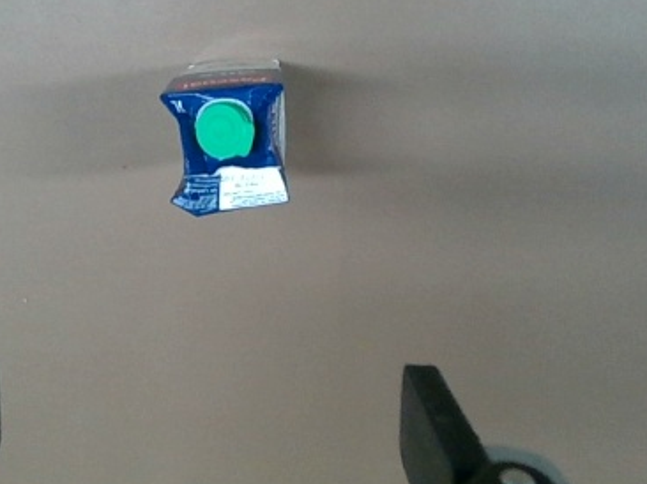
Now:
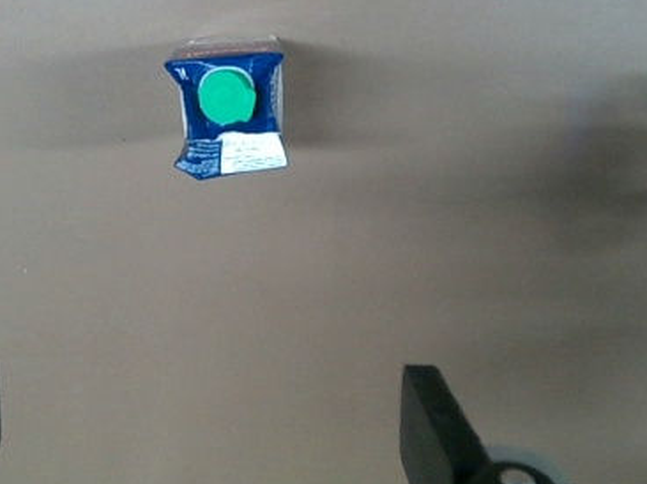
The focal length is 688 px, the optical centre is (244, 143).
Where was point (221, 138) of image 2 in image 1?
[220, 173]
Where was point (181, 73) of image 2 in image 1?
[177, 105]
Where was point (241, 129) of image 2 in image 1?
[239, 164]
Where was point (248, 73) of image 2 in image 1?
[247, 105]
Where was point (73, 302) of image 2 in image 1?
[73, 333]
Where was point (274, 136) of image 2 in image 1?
[275, 171]
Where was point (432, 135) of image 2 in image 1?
[440, 159]
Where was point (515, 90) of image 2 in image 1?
[526, 113]
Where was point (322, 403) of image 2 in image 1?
[330, 435]
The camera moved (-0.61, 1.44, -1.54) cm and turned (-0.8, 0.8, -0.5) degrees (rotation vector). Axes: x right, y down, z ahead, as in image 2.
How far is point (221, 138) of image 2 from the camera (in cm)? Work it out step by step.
Same point in image 1: (220, 173)
Lens distortion: small
With the camera's turn undone = (220, 173) rotated by (0.8, -0.8, 0.5) degrees = (210, 163)
Shift in y = 163 − 138 = 25 px
Pixels from centre = 163 − 143 = 20 px
Depth = (focal length × move down − pixels from centre × move ahead) ÷ shift = (688 × 1.44 − 20 × (-1.54)) ÷ 25 = (990.72 − (-30.8)) ÷ 25 = 1021.52 ÷ 25 = 40.9 cm
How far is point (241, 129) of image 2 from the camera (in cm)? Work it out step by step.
Same point in image 1: (239, 164)
Lens distortion: small
With the camera's turn undone = (239, 164) rotated by (0.8, -0.8, 0.5) degrees = (229, 154)
Shift in y = 154 − 129 = 25 px
Pixels from centre = 154 − 143 = 11 px
Depth = (focal length × move down − pixels from centre × move ahead) ÷ shift = (688 × 1.44 − 11 × (-1.54)) ÷ 25 = (990.72 − (-16.94)) ÷ 25 = 1007.66 ÷ 25 = 40.3 cm
